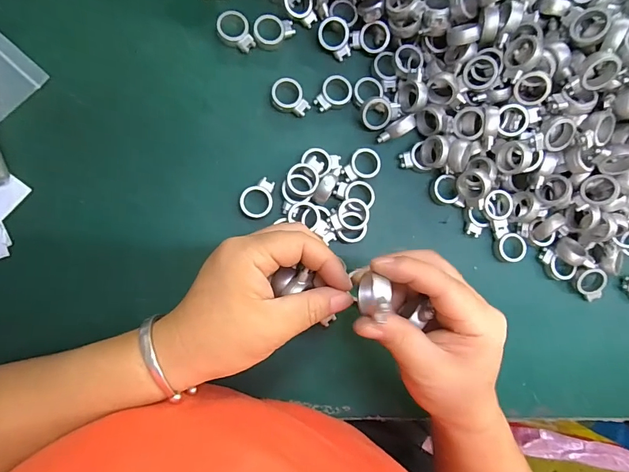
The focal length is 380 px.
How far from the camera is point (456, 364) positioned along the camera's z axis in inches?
8.61

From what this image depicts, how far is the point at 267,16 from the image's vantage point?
0.314 metres

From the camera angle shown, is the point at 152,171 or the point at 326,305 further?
the point at 152,171

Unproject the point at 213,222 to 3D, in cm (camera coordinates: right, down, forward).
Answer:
(-8.0, -1.1, 30.2)

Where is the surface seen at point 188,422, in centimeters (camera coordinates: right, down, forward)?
(-6.6, 9.8, 20.0)

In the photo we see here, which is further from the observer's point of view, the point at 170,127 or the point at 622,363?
the point at 622,363

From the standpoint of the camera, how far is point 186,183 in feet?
1.003

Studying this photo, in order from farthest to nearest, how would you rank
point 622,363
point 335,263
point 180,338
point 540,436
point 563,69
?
point 540,436, point 622,363, point 563,69, point 335,263, point 180,338

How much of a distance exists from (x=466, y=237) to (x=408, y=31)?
0.597 ft

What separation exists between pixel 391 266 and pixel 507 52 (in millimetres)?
217

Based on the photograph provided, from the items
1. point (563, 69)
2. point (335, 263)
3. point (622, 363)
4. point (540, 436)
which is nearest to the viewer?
point (335, 263)

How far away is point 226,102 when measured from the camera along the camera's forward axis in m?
0.317

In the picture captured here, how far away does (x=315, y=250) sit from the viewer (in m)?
0.220

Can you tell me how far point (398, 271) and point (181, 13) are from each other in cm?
27.8

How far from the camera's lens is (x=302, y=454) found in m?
0.216

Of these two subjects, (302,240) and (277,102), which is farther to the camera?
(277,102)

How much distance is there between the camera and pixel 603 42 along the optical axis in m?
0.283

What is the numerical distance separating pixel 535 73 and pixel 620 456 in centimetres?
48.2

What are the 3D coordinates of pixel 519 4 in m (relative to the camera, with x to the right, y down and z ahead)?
(0.160, -0.180, 0.296)

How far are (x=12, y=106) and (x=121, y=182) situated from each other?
0.095 metres

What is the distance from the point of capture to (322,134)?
1.066ft

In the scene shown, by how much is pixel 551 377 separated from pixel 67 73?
1.576 feet

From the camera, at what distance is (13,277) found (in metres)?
0.283
